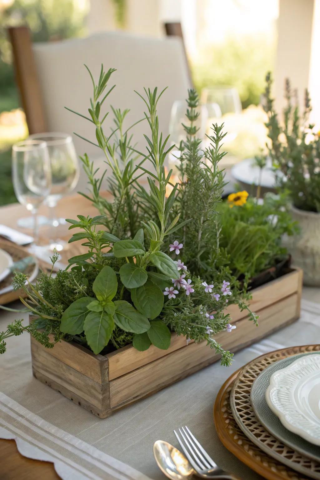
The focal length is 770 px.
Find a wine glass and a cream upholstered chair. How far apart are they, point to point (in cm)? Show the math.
Wine glass: pixel (59, 176), depth ~ 144.3 cm
Cream upholstered chair: pixel (127, 79), depth ~ 224.4 cm
Offset in the image plane ~ 36.2 cm
Depth offset = 224.4 - 144.3 = 80.1 cm
Straight-line distance = sqrt(offset in the image plane**2 + depth offset**2) = sqrt(36.2**2 + 80.1**2) = 87.9 cm
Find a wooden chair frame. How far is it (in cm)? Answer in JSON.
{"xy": [32, 77], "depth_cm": 207.3}
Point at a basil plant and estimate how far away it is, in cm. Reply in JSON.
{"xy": [114, 288], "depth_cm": 94.3}
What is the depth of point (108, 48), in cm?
221.7
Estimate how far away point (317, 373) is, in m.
0.972
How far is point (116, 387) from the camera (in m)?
0.970
